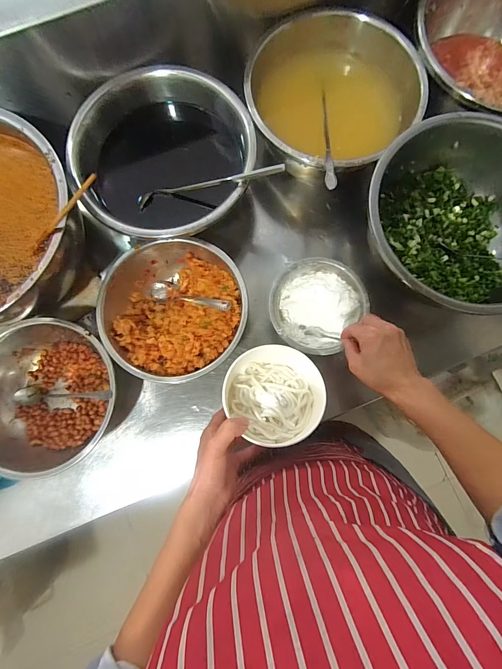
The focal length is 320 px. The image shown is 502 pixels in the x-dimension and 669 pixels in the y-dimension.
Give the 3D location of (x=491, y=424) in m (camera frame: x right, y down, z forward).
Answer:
(0.692, 0.260, 0.921)

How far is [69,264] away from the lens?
0.49 meters

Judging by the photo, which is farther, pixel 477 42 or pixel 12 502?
pixel 477 42

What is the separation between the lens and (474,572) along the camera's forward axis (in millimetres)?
166

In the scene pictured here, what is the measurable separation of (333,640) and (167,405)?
40.8cm

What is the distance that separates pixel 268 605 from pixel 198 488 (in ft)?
0.60

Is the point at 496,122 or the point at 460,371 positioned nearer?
the point at 496,122

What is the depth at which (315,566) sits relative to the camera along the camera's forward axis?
193mm

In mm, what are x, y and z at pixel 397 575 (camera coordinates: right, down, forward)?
(79, 130, 173)

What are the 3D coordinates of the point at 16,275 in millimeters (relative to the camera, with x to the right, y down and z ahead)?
(-318, -80, 435)

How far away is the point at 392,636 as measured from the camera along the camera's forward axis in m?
0.15

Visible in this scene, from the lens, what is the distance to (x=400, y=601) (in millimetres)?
161

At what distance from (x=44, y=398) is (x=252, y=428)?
1.144 ft

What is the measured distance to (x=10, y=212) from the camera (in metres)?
0.44

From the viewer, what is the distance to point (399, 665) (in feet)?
0.47

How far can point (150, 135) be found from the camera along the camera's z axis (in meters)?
0.72

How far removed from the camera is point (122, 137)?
27.14 inches

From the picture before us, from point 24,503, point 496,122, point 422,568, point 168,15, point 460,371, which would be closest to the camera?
point 422,568

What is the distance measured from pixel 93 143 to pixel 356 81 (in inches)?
16.90

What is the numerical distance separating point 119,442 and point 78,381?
4.73 inches

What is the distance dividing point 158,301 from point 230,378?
0.20 m

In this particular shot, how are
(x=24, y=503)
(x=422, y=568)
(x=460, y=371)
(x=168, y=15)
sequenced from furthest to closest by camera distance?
(x=460, y=371)
(x=168, y=15)
(x=24, y=503)
(x=422, y=568)

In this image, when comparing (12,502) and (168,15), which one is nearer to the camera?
(12,502)
